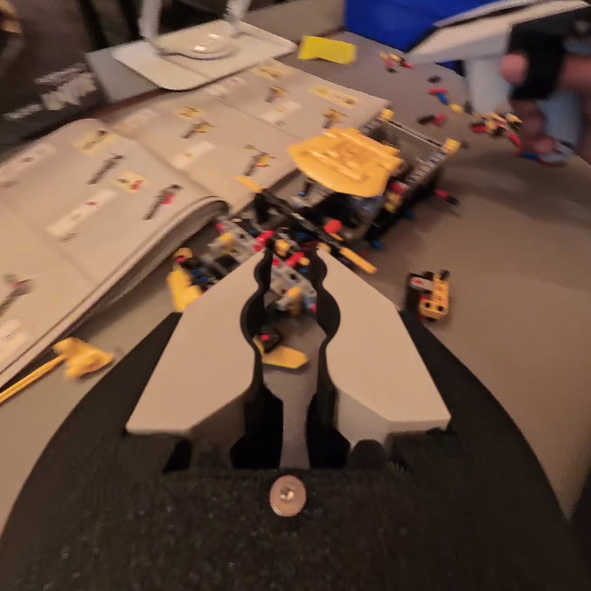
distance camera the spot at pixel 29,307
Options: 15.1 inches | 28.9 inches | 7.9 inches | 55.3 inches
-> 7.9 inches
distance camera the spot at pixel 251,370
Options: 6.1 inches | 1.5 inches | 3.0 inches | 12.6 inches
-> 3.0 inches
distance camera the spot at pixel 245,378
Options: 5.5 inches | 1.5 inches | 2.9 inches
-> 2.9 inches
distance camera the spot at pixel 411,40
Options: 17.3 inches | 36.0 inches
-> 17.3 inches
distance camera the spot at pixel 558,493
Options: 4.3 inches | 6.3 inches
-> 6.3 inches
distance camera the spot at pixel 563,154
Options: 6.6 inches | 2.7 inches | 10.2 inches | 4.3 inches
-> 10.2 inches
